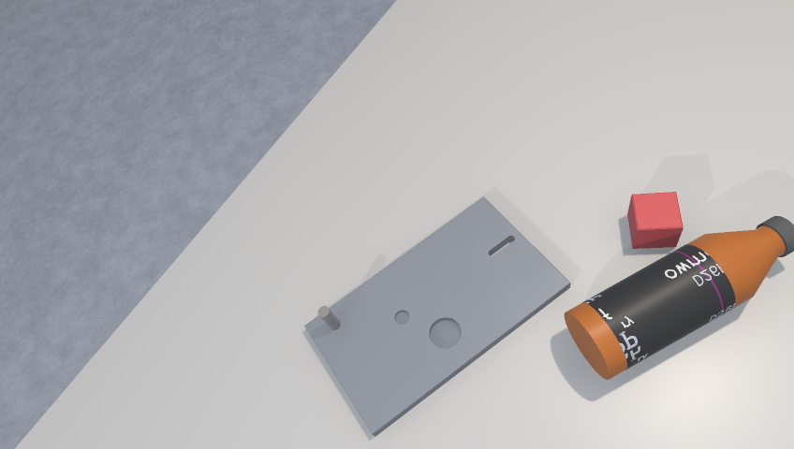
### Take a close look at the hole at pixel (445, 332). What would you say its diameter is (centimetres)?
approximately 2.8 cm

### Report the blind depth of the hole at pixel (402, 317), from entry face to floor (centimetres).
approximately 0.4 cm

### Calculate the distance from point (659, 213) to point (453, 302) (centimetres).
approximately 18.6 cm

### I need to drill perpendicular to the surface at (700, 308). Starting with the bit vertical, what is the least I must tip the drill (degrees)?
approximately 50°

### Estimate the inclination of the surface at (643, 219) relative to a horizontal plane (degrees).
approximately 0°

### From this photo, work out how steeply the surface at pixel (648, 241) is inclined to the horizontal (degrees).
approximately 90°

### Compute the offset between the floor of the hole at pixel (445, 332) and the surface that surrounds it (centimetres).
approximately 0.6 cm

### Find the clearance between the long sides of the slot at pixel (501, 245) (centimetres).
approximately 0.7 cm

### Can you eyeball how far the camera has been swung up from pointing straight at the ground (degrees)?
approximately 33°

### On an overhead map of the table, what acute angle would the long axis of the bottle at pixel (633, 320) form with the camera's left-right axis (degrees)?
approximately 26°

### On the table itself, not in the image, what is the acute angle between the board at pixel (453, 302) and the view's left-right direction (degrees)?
approximately 34°

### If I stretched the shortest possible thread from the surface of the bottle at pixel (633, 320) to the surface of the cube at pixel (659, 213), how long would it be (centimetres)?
approximately 1.2 cm

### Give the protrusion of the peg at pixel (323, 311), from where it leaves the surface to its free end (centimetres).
approximately 3.2 cm

